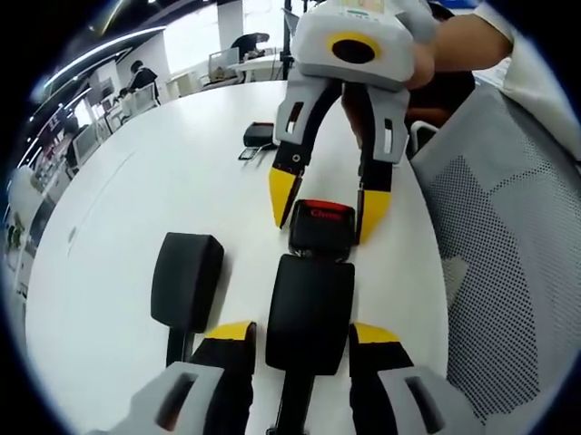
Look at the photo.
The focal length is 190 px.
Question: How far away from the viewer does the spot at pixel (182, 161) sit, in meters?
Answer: 0.241 meters or so.

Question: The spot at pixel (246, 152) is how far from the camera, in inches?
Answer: The camera is 9.4 inches from the spot at pixel (246, 152).

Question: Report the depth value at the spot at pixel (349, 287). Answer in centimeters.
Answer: Depth: 11.5 centimeters.

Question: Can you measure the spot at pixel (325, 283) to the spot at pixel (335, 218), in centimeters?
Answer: It's about 5.4 centimeters.

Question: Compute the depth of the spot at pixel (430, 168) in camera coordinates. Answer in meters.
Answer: Around 0.209 meters.

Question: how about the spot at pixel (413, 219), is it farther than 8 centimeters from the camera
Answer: yep

